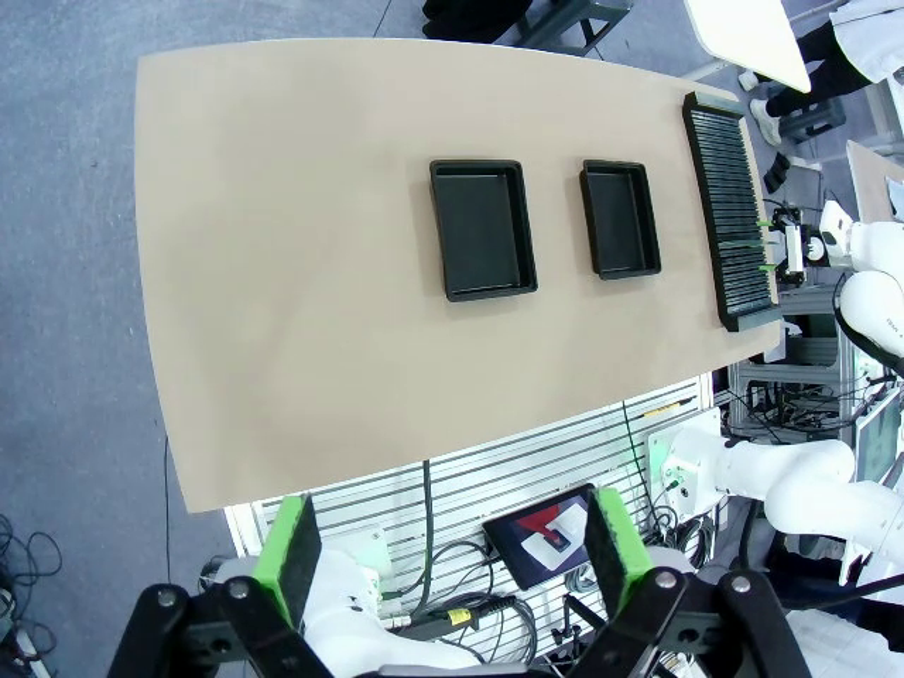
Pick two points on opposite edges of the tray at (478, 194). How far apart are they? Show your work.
True size: about 12.6 cm
Opposite edges: (440, 232), (527, 220)
Apparent size = sqrt((527 - 440)^2 + (232 - 220)^2) = 88 px
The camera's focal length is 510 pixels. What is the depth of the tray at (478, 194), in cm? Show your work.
Distance from the camera = focal length * true size / apparent size = 510 * 12.6 / 88 = 73.0 cm
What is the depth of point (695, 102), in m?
0.835
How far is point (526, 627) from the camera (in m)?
0.909
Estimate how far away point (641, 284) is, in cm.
82.4
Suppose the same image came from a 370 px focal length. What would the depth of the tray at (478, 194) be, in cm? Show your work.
Distance from the camera = focal length * true size / apparent size = 370 * 12.6 / 88 = 53.0 cm
